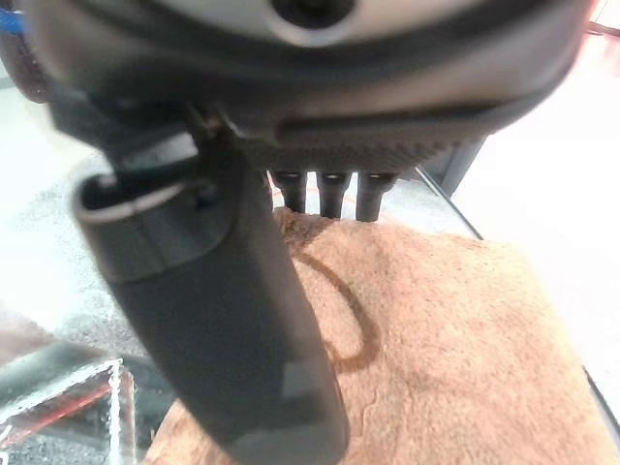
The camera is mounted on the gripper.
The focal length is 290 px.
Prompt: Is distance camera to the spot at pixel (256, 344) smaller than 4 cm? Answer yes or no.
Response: no

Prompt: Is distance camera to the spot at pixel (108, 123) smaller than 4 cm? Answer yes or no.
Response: no

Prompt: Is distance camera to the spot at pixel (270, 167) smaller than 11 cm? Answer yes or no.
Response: yes

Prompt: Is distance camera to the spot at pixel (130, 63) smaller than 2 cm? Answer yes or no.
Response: no

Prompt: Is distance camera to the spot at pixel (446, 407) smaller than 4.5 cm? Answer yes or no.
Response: no

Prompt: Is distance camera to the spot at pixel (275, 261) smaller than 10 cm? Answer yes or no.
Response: yes

